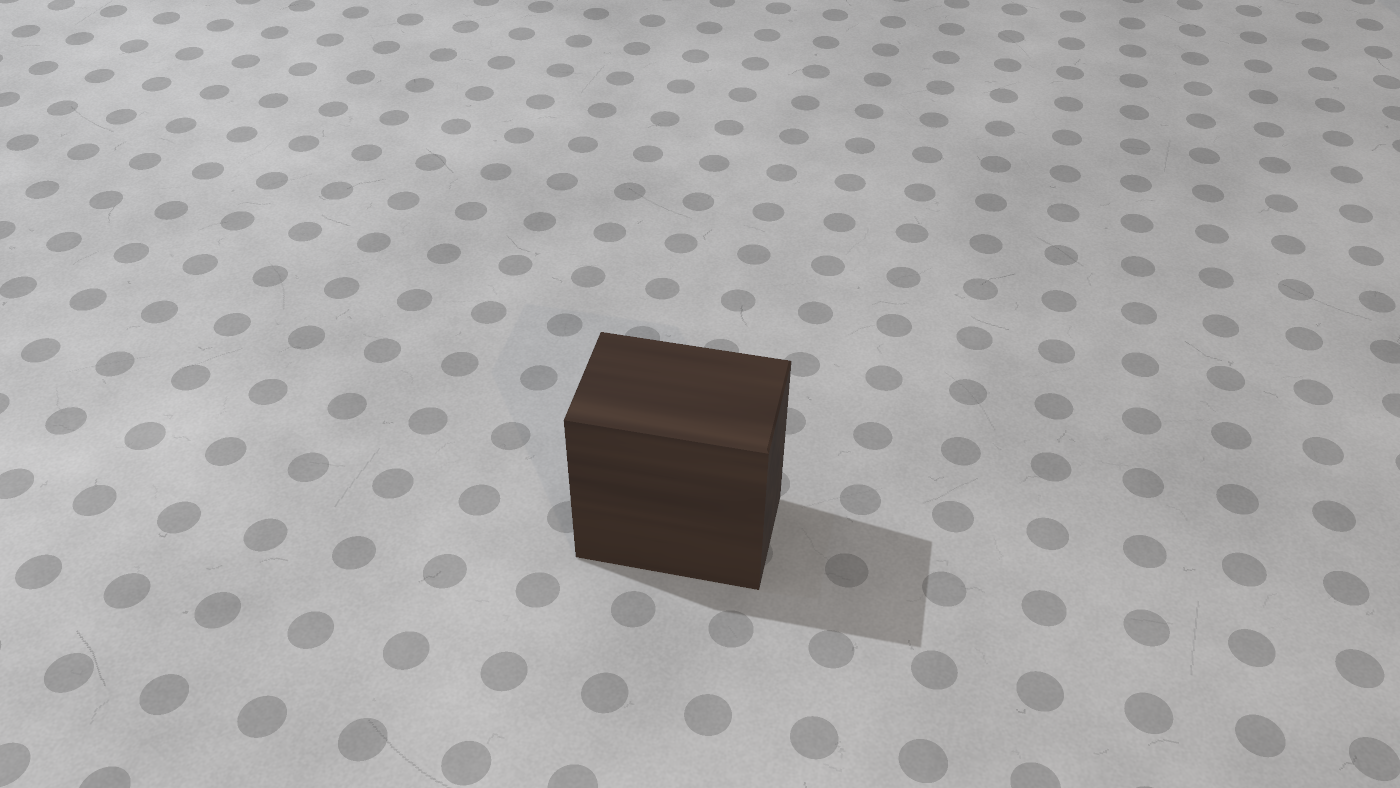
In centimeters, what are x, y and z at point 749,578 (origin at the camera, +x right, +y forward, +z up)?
(1.1, 27.6, -4.0)

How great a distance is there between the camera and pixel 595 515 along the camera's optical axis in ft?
0.893

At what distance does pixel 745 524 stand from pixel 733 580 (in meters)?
0.019

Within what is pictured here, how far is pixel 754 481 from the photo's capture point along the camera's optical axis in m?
0.254

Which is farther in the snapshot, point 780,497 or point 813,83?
point 813,83

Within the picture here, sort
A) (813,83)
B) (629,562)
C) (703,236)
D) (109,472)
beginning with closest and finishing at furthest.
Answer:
1. (629,562)
2. (109,472)
3. (703,236)
4. (813,83)

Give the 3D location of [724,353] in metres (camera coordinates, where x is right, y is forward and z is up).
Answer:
(0.005, 0.268, 0.009)

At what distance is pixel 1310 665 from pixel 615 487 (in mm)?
151

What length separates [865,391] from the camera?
0.325m

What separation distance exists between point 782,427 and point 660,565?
0.041 meters

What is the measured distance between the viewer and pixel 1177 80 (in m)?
0.442

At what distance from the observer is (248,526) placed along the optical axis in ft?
0.951

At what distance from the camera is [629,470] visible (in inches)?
10.24

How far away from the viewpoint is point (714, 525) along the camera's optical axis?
266 mm

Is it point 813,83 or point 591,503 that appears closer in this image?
point 591,503

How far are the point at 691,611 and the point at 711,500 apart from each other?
29mm

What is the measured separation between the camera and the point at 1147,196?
39.0cm

